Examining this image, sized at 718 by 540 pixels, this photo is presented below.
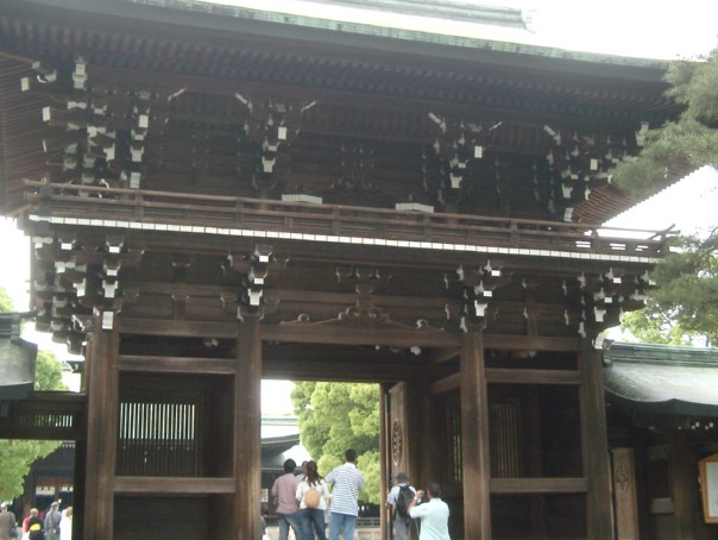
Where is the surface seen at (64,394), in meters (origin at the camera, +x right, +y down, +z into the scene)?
(-4.89, 2.06, 15.78)

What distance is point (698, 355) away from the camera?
21063 mm

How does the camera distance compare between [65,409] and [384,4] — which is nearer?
[65,409]

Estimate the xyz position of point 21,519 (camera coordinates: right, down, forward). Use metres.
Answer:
(-13.70, 10.12, 38.60)

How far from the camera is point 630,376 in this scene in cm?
1932

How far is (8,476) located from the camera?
2973cm

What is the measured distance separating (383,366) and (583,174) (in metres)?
5.27

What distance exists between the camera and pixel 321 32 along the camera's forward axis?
14.5 metres

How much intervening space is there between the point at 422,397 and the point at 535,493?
2889mm

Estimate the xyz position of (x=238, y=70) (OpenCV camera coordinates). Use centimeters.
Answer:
(-192, -318, 1517)

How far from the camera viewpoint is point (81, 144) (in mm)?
15394

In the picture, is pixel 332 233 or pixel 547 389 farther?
pixel 547 389

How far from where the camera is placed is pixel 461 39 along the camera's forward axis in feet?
49.5

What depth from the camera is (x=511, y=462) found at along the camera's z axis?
18.3 m

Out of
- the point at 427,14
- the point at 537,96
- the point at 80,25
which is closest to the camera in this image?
the point at 80,25

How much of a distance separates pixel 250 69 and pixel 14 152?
5.47 metres

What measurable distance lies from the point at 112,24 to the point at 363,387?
22087 mm

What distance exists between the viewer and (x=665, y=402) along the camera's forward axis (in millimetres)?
16847

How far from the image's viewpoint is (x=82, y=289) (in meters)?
14.6

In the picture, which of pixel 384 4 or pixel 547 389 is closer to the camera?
pixel 547 389

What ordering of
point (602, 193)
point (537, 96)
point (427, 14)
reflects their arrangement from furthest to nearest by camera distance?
point (427, 14) → point (602, 193) → point (537, 96)

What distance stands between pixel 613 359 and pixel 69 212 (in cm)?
1184

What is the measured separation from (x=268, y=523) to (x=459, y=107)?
2694 cm
